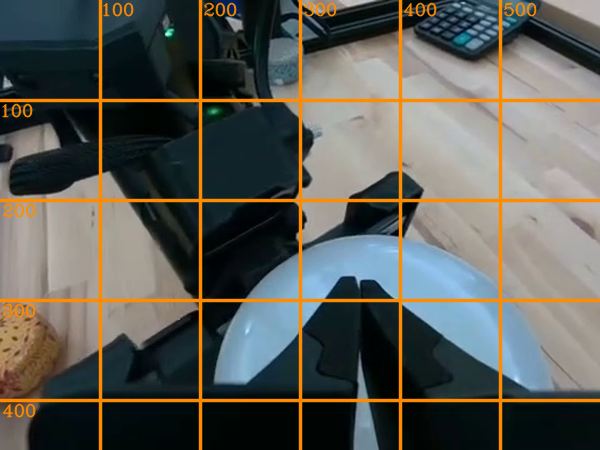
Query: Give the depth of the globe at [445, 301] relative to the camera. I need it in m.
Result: 0.114 meters
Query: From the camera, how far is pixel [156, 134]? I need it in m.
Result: 0.161 meters
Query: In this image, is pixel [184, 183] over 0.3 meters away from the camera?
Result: No
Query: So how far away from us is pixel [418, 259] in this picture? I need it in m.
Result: 0.122 meters
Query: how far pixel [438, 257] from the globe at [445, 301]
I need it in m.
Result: 0.014 meters
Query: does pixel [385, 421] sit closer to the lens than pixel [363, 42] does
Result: Yes
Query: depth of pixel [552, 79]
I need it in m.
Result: 0.358 meters
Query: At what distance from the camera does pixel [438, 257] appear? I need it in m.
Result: 0.122 meters
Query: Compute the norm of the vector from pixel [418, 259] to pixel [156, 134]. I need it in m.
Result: 0.109 meters
